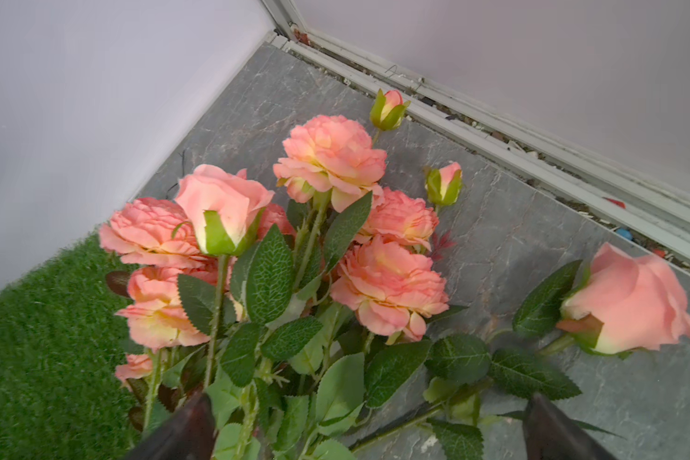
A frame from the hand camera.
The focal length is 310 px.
Give a pixel on any pink flowers, and its distance along the optical axis in m.
(332, 157), 0.190 metres
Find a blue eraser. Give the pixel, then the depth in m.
can't see any blue eraser
